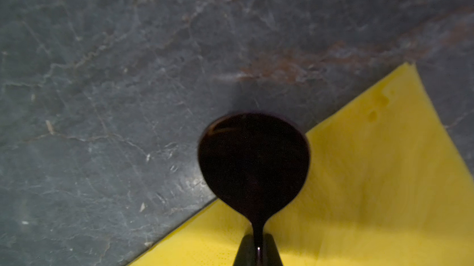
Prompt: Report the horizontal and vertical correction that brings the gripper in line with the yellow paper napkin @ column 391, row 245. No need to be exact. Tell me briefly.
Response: About 6 centimeters right and 1 centimeter up.

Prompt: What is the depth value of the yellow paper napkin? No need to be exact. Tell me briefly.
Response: Maybe 9 centimeters.

